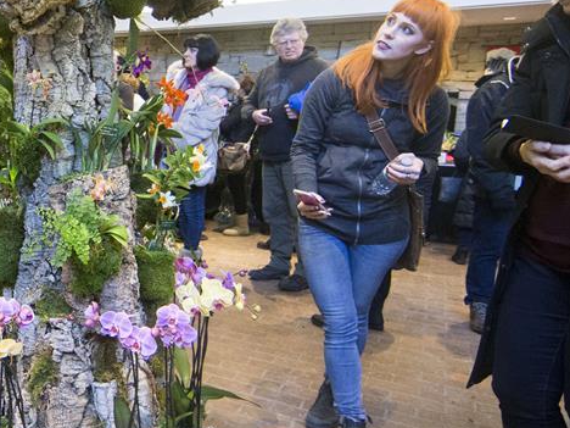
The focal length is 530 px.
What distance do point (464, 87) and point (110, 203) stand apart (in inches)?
250

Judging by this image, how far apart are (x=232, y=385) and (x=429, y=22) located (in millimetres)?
1970

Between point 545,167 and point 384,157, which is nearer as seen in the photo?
point 545,167

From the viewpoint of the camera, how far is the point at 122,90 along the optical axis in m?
4.66

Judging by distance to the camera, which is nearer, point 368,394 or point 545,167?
point 545,167

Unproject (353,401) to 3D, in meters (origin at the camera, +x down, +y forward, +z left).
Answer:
(0.74, 2.20, -0.26)

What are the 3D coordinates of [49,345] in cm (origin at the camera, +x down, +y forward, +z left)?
(43, 169, 77)

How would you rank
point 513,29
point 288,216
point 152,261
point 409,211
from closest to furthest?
1. point 152,261
2. point 409,211
3. point 288,216
4. point 513,29

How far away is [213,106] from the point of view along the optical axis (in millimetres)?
4088

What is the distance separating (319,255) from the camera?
2.13m

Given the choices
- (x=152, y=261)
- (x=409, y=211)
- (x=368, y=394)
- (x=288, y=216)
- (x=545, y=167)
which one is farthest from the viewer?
(x=288, y=216)

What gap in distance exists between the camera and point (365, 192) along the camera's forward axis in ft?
6.90

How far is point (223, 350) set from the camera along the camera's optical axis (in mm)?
3189

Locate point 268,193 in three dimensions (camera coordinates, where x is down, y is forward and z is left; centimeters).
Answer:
(-18, 447, 15)

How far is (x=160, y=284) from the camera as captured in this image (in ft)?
6.12

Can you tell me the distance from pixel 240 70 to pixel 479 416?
6.39 metres

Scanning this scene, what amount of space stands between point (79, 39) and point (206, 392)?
1.33 meters

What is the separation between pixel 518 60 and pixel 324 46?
20.0ft

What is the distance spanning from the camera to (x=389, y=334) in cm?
363

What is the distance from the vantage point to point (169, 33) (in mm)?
7631

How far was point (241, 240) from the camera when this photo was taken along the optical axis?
5914 millimetres

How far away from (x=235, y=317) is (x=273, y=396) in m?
1.04
